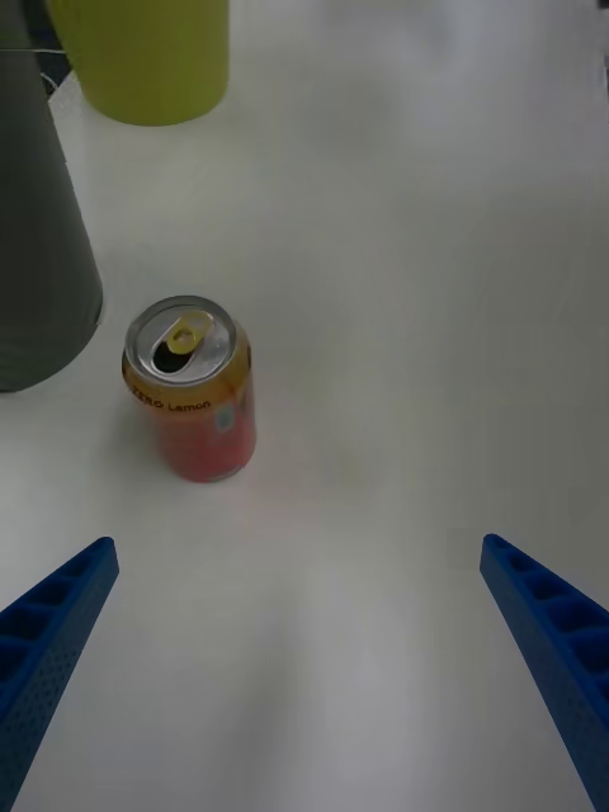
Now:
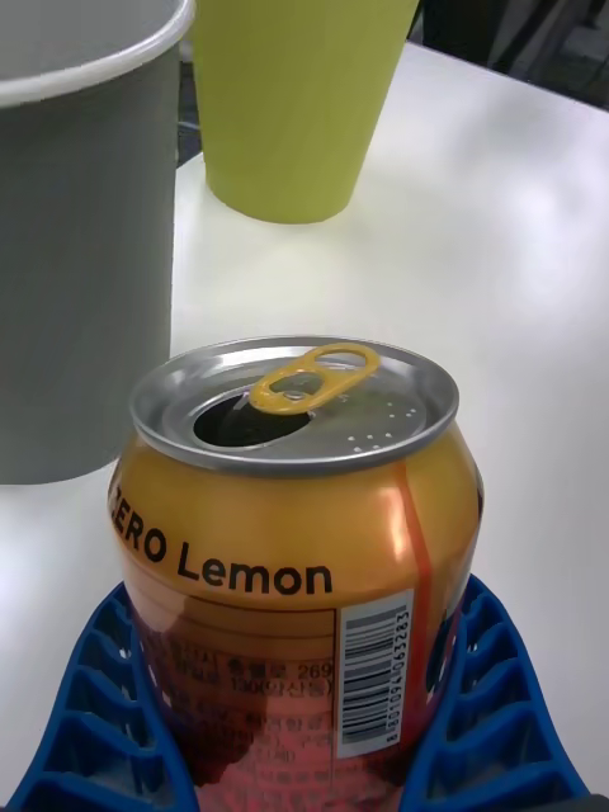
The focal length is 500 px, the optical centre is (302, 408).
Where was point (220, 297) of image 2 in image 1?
[124, 204]
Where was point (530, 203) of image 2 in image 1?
[399, 53]
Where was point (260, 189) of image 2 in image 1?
[135, 92]
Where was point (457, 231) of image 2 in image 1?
[332, 95]
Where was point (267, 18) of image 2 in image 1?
out of view
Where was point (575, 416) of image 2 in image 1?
[456, 237]
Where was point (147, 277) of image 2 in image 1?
[44, 179]
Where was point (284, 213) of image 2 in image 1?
[165, 112]
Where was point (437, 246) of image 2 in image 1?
[315, 114]
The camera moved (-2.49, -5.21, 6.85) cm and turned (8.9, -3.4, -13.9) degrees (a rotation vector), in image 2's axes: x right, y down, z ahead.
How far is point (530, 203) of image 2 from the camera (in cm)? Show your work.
Match in image 1: (399, 53)
Lens distortion: small
Without the rotation = (399, 53) rotated by (-8.9, 3.4, 13.9) degrees = (488, 187)
Shift in x = 488 - 530 = -42 px
Pixels from centre = 488 - 302 = 186 px
Depth = (focal length * move right - pixels from centre * move ahead) / shift = (500 * (-2.49) - 186 * 6.85) / (-42) = (-1245 - 1274.1) / (-42) = -2519.1 / (-42) = 60.0 cm
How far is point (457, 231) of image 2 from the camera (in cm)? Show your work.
Match in image 1: (332, 95)
Lens distortion: small
Without the rotation = (332, 95) rotated by (-8.9, 3.4, 13.9) degrees = (419, 210)
Shift in x = 419 - 457 = -38 px
Pixels from centre = 419 - 302 = 117 px
Depth = (focal length * move right - pixels from centre * move ahead) / shift = (500 * (-2.49) - 117 * 6.85) / (-38) = (-1245 - 801.45) / (-38) = -2046.45 / (-38) = 53.9 cm
